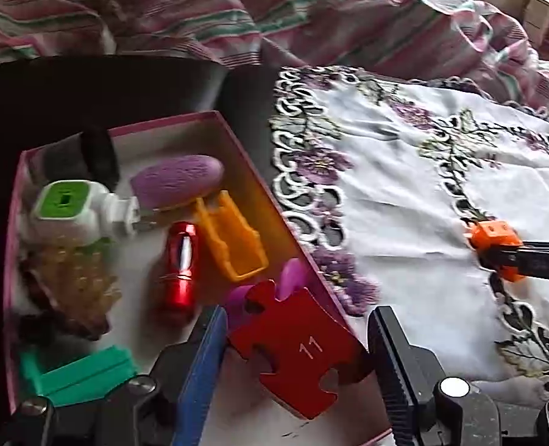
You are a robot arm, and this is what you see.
**From where this photo was taken, how far away is pixel <389, 73> (cm)?**
62.8

**Please report how much more distance separates the camera from pixel <279, 56> than from pixel <353, 296>. I need it in cm.**
38.4

**Pixel <89, 119> is how far from the camera (cm)?**
37.5

**Pixel <183, 88> or pixel <66, 262>: which one is nearer the camera?**
pixel <66, 262>

**How far is pixel <510, 73> from me, looking through this camera (cm)?**
56.0

